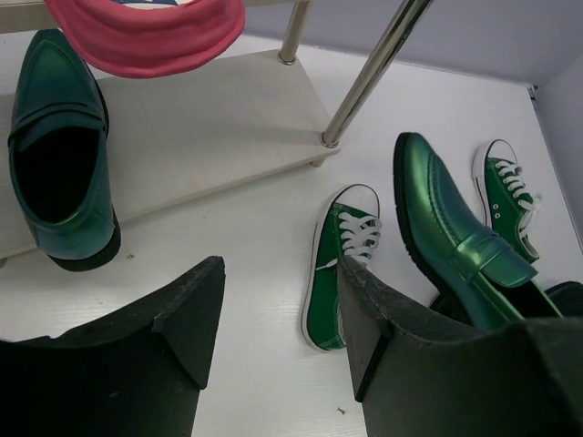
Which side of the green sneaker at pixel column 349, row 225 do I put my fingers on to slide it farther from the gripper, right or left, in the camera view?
left
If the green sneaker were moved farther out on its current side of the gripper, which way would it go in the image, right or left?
right
